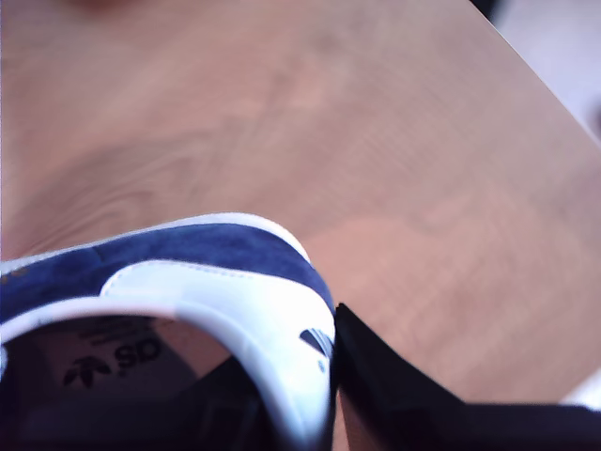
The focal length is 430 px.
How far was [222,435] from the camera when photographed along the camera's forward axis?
0.061 metres

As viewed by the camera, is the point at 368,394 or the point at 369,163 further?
the point at 369,163

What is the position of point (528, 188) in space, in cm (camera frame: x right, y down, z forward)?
(15.0, -2.5, 29.0)

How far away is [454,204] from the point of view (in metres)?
0.295

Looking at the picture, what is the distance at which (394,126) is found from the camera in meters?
0.300

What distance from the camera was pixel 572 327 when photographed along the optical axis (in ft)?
0.935

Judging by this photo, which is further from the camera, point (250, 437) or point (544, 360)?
point (544, 360)

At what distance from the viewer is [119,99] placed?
0.321 m

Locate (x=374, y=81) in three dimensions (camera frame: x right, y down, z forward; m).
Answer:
(0.048, -0.102, 0.302)

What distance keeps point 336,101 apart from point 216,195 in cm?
11.0

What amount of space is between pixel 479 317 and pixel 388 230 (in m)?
0.084

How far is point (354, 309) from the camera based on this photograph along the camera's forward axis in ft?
0.983

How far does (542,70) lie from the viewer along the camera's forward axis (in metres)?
0.295

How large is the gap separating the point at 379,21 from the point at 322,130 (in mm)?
86

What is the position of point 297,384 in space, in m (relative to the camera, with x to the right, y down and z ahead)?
(-0.002, 0.030, 0.081)

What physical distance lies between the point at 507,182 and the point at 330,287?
0.140 m

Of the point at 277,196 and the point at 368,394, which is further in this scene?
the point at 277,196

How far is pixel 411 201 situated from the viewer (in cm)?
29.8

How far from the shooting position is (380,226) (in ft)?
0.982

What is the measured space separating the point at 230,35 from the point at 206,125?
2.67 inches

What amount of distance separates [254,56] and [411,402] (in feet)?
0.938
